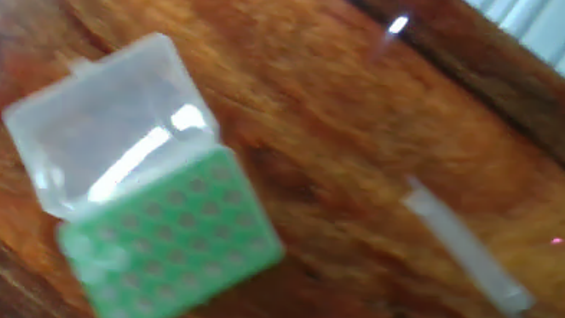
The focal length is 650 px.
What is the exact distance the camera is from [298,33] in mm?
577

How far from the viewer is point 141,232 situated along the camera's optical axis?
1.380 feet

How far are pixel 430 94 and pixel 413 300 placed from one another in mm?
180

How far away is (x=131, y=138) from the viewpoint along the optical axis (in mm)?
555

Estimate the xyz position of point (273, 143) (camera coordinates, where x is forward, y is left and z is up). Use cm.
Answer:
(56.9, 0.8, 1.4)

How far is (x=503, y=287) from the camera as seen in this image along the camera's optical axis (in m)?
0.578

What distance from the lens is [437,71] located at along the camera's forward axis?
58.6 centimetres

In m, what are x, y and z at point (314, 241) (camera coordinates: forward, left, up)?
(0.566, -0.027, -0.071)

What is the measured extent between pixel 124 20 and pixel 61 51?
0.199ft

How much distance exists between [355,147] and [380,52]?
0.283ft

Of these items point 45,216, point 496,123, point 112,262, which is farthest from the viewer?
point 496,123

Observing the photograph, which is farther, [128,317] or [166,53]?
[166,53]

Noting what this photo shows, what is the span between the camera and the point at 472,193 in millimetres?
581

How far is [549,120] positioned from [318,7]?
22.6cm

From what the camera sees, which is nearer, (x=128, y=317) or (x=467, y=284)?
(x=128, y=317)

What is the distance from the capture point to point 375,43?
0.583 metres

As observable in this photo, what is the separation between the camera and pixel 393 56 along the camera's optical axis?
1.914 ft

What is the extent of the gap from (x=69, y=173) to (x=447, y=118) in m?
0.333

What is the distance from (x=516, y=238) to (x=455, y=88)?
0.463 feet

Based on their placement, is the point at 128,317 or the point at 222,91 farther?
the point at 222,91

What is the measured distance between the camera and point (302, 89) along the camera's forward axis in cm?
57.4

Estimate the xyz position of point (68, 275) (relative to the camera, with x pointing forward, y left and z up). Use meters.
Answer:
(0.544, 0.184, -0.100)

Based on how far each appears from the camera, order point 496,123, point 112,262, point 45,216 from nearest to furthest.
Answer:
point 112,262, point 45,216, point 496,123
